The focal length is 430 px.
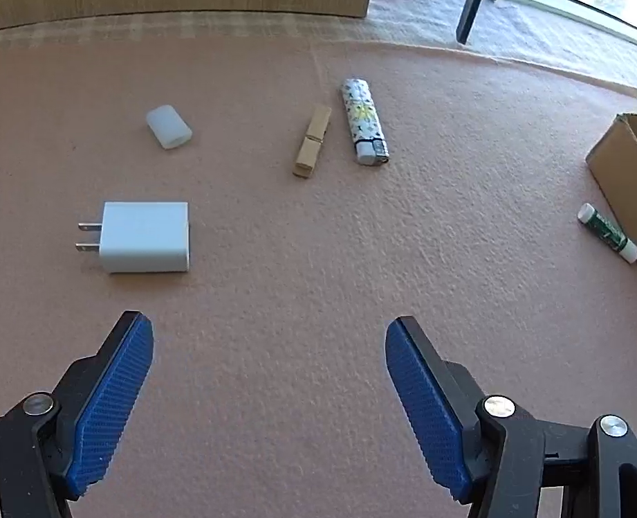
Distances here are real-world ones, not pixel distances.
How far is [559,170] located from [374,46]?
20.6 cm

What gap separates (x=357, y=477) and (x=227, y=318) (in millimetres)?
107

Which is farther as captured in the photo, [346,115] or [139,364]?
[346,115]

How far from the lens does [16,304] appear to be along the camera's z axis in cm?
19.1

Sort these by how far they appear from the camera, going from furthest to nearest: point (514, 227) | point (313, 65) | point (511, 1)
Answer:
point (511, 1) > point (313, 65) > point (514, 227)

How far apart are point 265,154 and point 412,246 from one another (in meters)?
0.114

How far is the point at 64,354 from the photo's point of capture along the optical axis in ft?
0.617

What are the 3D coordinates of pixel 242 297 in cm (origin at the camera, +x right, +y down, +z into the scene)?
(-4.0, 2.1, 22.6)

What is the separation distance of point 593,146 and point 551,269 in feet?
0.638

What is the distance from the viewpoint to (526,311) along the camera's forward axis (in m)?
0.262

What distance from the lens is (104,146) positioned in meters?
0.250

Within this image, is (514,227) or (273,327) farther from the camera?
(514,227)

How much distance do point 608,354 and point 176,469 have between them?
0.295 m

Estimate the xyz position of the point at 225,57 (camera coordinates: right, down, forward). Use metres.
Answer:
(-0.074, -0.164, 0.314)

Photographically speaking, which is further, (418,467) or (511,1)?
(511,1)

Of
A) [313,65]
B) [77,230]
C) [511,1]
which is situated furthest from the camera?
[511,1]

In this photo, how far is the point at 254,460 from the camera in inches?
7.46

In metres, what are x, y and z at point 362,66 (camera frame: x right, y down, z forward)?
(0.041, -0.165, 0.342)

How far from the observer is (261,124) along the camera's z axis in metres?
0.287

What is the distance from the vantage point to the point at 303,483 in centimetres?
18.9

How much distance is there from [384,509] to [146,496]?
11.6cm

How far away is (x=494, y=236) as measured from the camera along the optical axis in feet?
0.932

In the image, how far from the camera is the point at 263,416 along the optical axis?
20.0 centimetres
